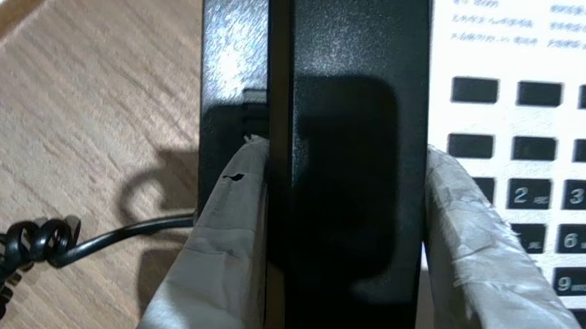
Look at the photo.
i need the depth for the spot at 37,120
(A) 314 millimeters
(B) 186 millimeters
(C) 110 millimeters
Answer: B
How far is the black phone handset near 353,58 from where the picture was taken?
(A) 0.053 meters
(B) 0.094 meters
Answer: B
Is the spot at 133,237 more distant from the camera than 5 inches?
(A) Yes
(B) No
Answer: A
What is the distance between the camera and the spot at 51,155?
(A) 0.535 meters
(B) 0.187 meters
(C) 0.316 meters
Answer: B
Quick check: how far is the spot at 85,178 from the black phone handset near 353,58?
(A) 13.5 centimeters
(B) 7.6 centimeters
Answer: A
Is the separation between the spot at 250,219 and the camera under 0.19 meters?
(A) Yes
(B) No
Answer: A
